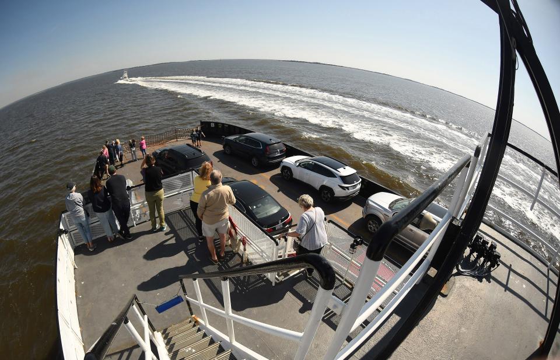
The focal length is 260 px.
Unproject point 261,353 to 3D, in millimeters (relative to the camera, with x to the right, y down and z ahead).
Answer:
(-303, 2863, 4211)

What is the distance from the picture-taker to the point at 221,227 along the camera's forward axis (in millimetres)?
5664

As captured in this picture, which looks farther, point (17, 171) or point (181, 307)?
point (17, 171)

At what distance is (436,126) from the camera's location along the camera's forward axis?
4022 centimetres

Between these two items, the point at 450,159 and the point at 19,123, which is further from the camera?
the point at 19,123

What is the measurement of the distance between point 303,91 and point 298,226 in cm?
5672

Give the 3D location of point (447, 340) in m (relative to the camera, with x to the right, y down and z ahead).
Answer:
(2.46, 2.36, 3.76)

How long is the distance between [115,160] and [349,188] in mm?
13987

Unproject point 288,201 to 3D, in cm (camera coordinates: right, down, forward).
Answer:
(36, 91, 1077)

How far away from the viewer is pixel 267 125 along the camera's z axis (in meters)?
33.2

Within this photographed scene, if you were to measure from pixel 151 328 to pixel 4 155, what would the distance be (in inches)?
1639

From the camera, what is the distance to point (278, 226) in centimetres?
784

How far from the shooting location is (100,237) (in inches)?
272

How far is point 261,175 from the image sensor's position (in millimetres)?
13094

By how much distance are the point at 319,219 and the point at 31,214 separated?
2104cm

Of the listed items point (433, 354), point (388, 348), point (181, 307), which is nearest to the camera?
point (388, 348)

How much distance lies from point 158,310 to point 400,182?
815 inches

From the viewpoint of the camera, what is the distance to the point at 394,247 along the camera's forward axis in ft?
28.5

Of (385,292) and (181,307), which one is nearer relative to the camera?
(385,292)

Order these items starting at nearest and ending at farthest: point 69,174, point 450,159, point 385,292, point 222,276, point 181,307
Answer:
point 385,292, point 222,276, point 181,307, point 69,174, point 450,159

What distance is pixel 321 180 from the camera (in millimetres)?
10828

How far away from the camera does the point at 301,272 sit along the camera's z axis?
6.00m

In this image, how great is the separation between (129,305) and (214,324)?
86.2 inches
